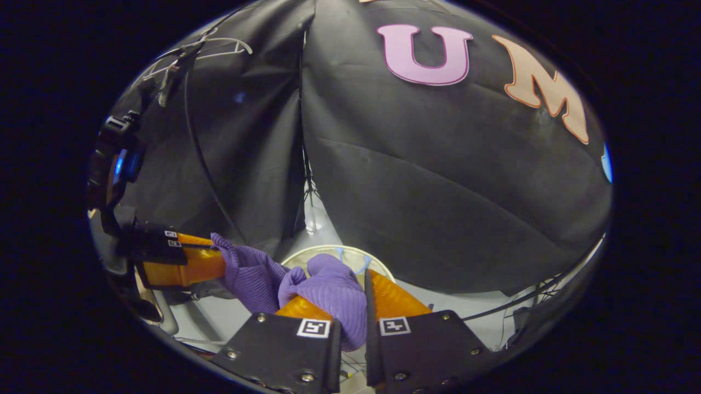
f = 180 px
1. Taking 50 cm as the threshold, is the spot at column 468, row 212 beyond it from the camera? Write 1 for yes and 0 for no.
0
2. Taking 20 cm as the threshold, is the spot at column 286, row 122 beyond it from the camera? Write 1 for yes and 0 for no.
1
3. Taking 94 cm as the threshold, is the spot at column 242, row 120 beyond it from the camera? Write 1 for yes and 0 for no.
0
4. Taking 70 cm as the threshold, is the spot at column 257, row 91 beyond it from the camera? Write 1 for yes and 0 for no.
0
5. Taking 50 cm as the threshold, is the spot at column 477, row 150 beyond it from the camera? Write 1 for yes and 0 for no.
0
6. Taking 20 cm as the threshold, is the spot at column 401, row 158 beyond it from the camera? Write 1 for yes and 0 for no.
1
